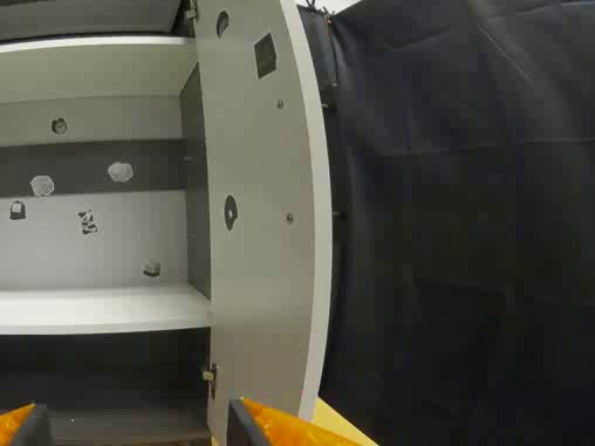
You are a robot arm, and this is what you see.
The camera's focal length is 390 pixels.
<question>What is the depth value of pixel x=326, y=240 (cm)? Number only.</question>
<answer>26.3</answer>
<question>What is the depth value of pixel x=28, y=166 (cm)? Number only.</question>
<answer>59.0</answer>
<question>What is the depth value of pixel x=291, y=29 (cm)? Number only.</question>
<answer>25.8</answer>
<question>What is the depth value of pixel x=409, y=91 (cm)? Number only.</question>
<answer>106.2</answer>
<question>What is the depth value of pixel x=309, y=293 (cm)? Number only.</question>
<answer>26.7</answer>
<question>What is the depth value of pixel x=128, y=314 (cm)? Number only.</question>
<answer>46.1</answer>
